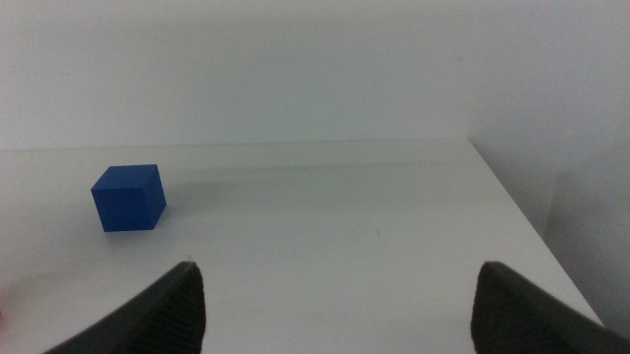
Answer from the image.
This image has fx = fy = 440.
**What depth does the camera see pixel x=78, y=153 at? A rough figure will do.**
637mm.

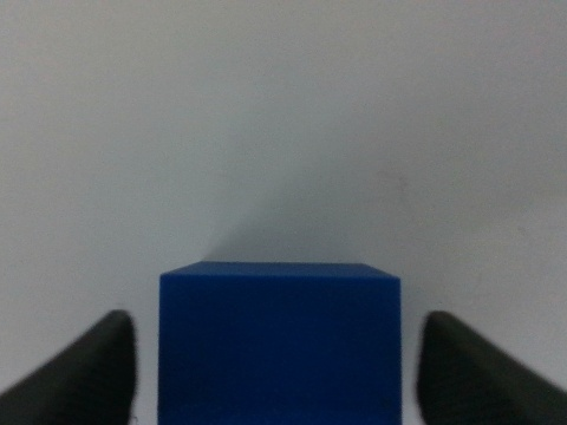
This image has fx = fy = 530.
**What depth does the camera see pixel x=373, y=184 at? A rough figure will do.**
163mm.

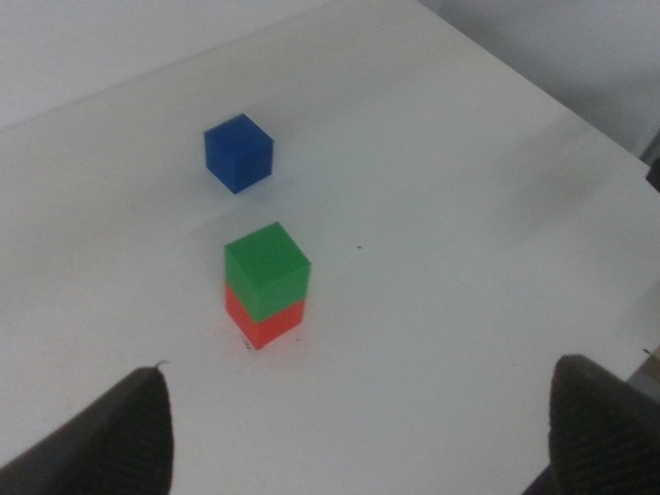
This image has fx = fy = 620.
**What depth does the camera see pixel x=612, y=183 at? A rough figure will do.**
690mm.

